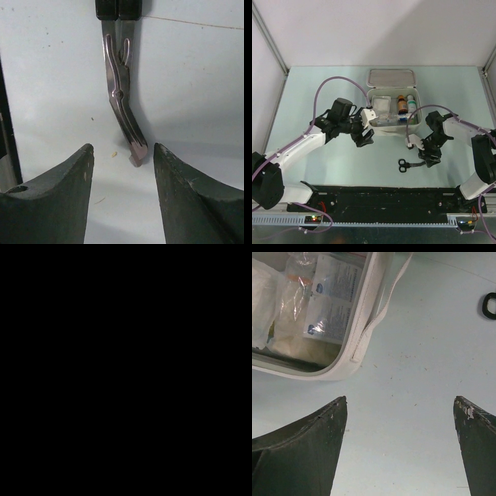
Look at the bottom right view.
In the pointing direction, the distance still to close between the jaws and the white strap near x=388, y=300 is 5 in.
With respect to the fingers, the white strap near x=388, y=300 is located on the left.
